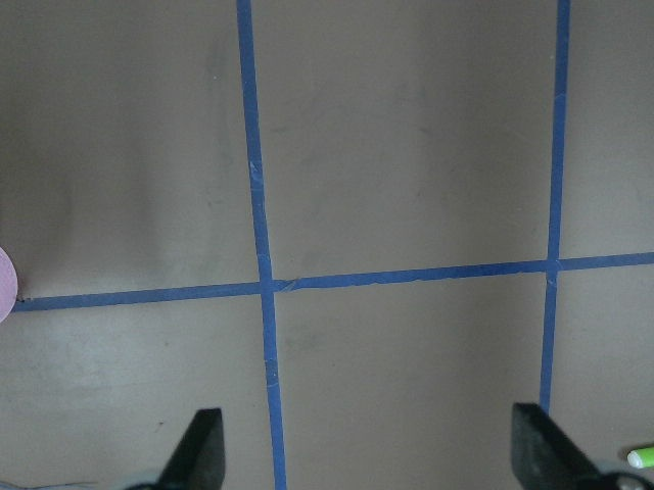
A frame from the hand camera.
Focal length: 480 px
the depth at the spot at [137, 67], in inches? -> About 13.1 in
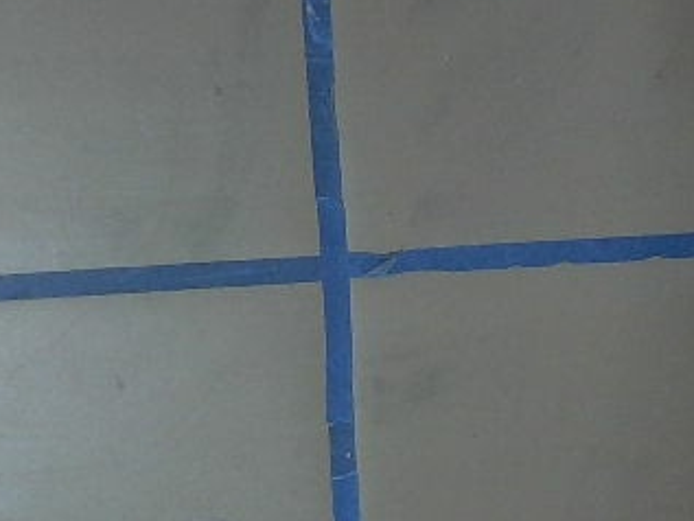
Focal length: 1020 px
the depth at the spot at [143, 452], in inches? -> About 15.9 in
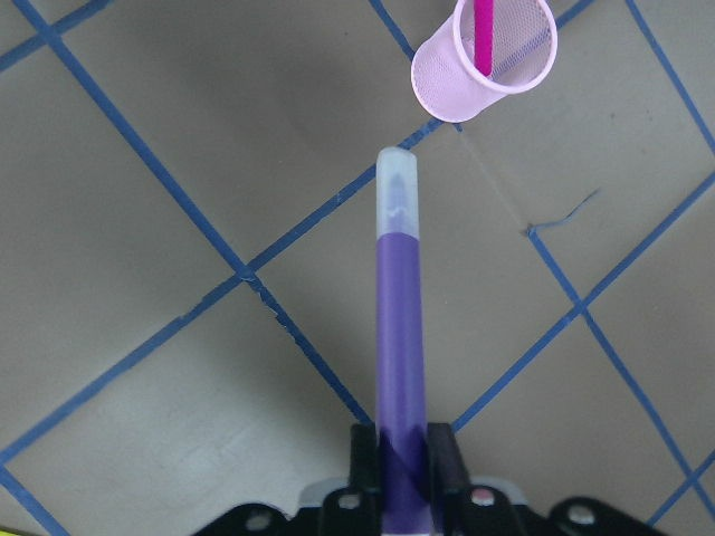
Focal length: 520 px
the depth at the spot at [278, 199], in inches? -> About 17.7 in
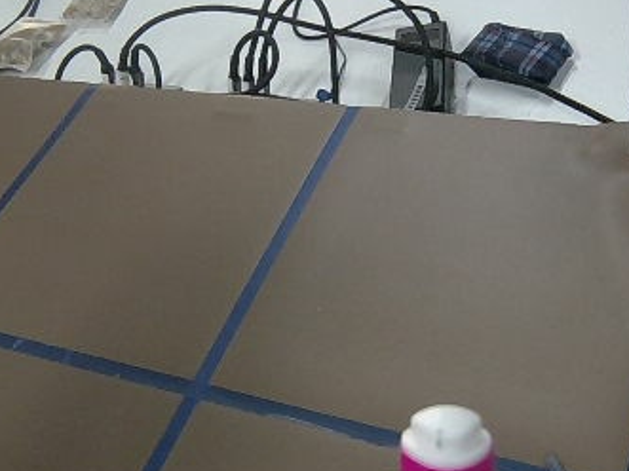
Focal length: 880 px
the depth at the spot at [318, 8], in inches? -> About 33.1 in
